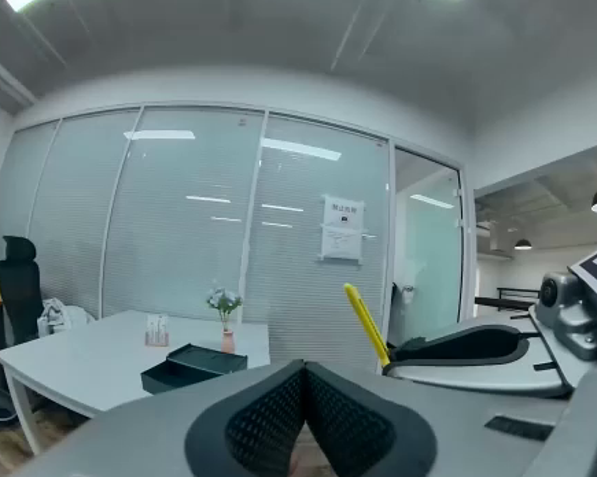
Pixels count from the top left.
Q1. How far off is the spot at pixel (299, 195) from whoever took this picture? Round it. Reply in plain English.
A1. 1.6 meters or so.

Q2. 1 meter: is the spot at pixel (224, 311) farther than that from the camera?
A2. No.

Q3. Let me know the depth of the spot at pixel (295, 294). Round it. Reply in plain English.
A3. The camera is 1.5 meters from the spot at pixel (295, 294).

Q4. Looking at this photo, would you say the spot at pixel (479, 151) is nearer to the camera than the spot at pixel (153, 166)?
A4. No.

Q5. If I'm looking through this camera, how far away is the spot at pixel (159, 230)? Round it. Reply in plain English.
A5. It's about 1.4 meters away.

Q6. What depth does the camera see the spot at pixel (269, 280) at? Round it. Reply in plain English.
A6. 1.4 meters or so.

